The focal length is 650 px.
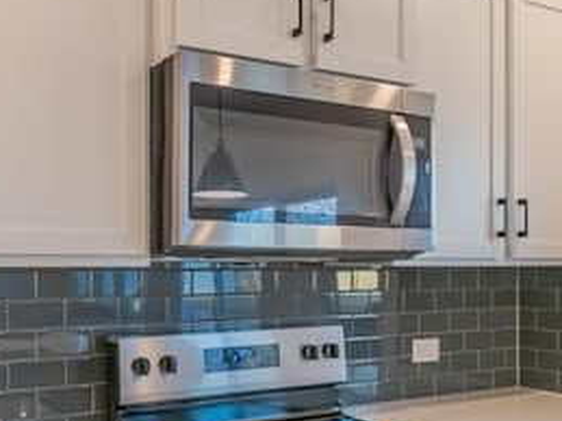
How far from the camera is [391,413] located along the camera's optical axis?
7.41 feet

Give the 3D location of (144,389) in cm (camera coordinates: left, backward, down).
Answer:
(37, -169, 48)

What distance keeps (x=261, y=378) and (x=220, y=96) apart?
2.86 feet

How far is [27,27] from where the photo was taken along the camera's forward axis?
4.40 feet

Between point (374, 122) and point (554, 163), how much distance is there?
3.00 feet

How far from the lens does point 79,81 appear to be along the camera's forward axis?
4.61ft

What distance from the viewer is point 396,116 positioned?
1829mm

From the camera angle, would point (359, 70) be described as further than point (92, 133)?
Yes

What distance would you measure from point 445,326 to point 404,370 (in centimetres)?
26

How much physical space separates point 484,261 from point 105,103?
1.35m

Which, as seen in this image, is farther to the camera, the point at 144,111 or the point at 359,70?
the point at 359,70

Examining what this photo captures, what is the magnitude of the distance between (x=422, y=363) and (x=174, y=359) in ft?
3.51

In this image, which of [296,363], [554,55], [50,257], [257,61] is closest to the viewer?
[50,257]

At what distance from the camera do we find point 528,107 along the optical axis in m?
2.36

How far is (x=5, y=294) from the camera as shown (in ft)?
5.10

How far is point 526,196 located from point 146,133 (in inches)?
54.4

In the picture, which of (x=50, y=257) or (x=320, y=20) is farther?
(x=320, y=20)

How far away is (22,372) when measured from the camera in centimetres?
156

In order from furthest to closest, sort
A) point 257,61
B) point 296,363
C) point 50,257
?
point 296,363 → point 257,61 → point 50,257

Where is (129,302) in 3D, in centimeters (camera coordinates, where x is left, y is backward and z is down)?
(43, -176, 26)

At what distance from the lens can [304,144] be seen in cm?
166

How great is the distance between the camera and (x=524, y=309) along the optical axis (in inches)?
110

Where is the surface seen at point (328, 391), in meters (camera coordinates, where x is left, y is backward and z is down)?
(-0.14, -2.12, 0.58)
